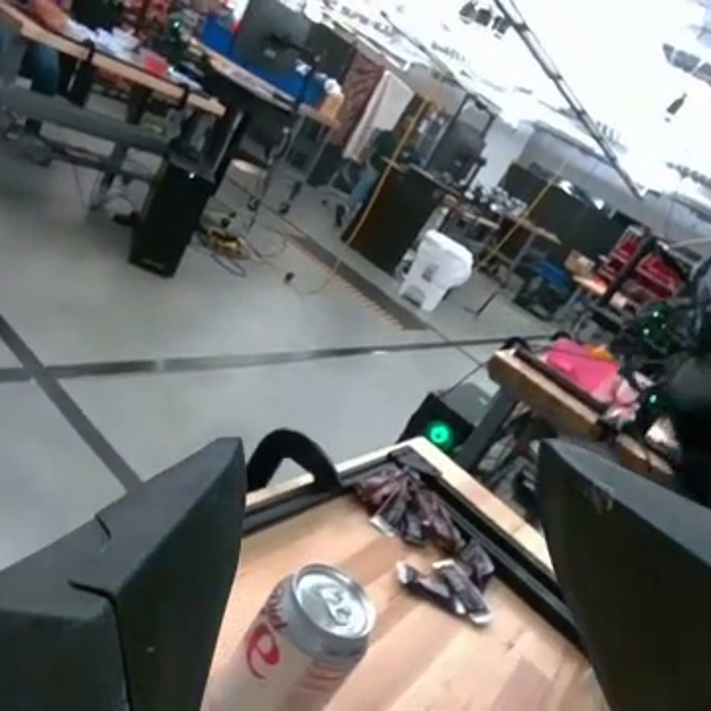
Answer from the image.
| left/right shift for the silver can near (293, 660) | 0.037 m left. |
| forward reach from the gripper tips to the silver can near (293, 660) | 0.180 m. |
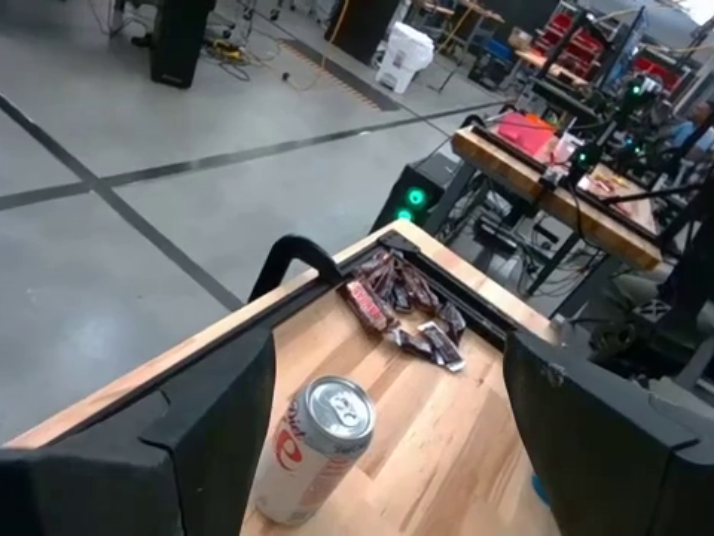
| left/right shift for the can near (316, 445) | 0.035 m left. |
| forward reach from the gripper tips to the can near (316, 445) | 0.172 m. |
